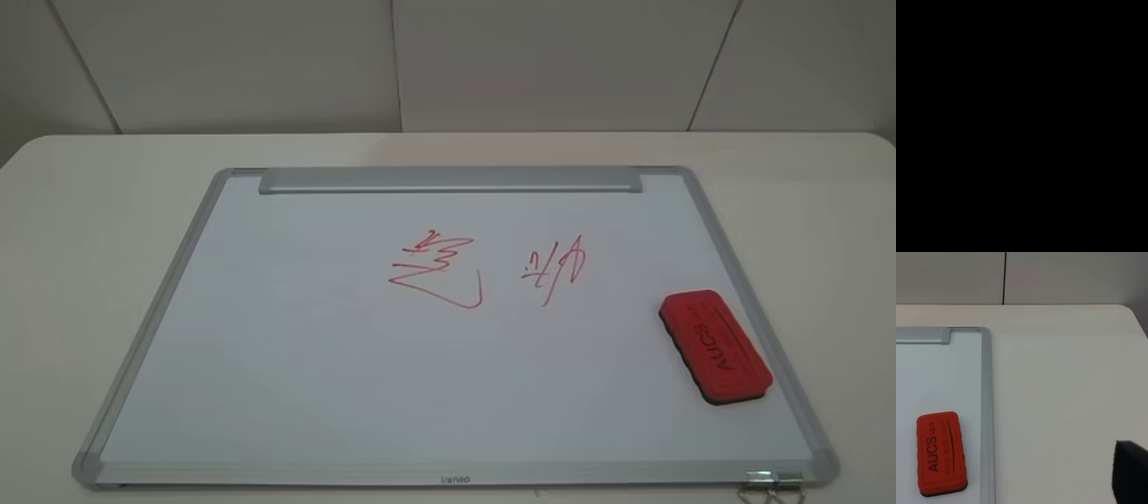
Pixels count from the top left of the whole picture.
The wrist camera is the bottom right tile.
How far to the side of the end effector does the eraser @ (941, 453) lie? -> 2.1 inches left
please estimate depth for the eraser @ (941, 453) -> 14.9 inches
